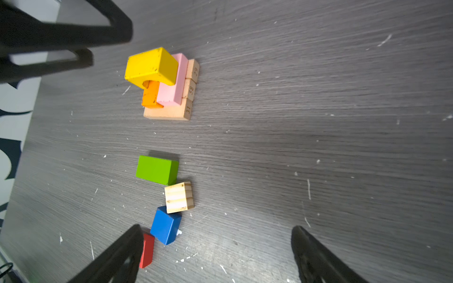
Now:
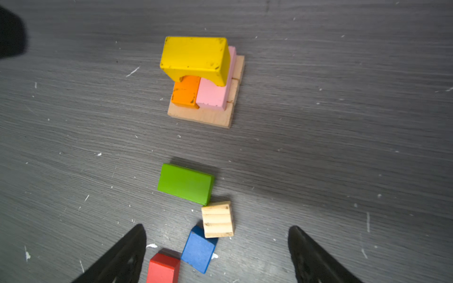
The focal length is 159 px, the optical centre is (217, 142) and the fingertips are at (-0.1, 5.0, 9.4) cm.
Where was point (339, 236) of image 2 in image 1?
[282, 206]
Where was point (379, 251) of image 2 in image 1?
[322, 218]
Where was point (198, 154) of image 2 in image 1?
[167, 145]
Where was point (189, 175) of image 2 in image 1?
[156, 161]
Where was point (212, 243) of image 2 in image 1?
[172, 218]
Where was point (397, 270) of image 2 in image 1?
[342, 238]
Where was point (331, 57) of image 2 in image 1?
[266, 42]
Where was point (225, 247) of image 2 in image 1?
[187, 223]
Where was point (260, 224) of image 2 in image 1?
[214, 200]
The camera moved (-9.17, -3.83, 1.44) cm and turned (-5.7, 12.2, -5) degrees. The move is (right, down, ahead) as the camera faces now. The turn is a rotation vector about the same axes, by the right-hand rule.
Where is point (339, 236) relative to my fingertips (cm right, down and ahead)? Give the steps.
In image 1: (282, 206)
Lens distortion: small
Corrected for the turn = (282, 206) rotated by (5.7, -12.2, 5) degrees = (239, 189)
Disparity in x = 239 - 339 = -100 px
Pixels from centre = 239 - 217 = 22 px
Depth = (focal length × move right - pixels from centre × move ahead) / disparity = (159 × (-9.17) - 22 × 1.44) / (-100) = (-1458.03 - 31.68) / (-100) = -1489.71 / (-100) = 14.9 cm
Right of the camera ≈ 11.5 cm
Down from the camera ≈ 8.3 cm
From the fingertips = (right, down, depth) - fingertips = (11.5, 8.3, 14.9) - (-0.1, 5.0, 9.4) = (11.6, 3.3, 5.5) cm
Would the fingertips close on that exact spot? no
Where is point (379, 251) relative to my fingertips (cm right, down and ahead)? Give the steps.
In image 1: (322, 218)
Lens distortion: small
Corrected for the turn = (322, 218) rotated by (5.7, -12.2, 5) degrees = (271, 199)
Disparity in x = 271 - 379 = -108 px
Pixels from centre = 271 - 217 = 54 px
Depth = (focal length × move right - pixels from centre × move ahead) / disparity = (159 × (-9.17) - 54 × 1.44) / (-108) = (-1458.03 - 77.76) / (-108) = -1535.79 / (-108) = 14.2 cm
Right of the camera ≈ 14.6 cm
Down from the camera ≈ 9.1 cm
From the fingertips = (right, down, depth) - fingertips = (14.6, 9.1, 14.2) - (-0.1, 5.0, 9.4) = (14.7, 4.1, 4.8) cm
Would the fingertips close on that exact spot? no
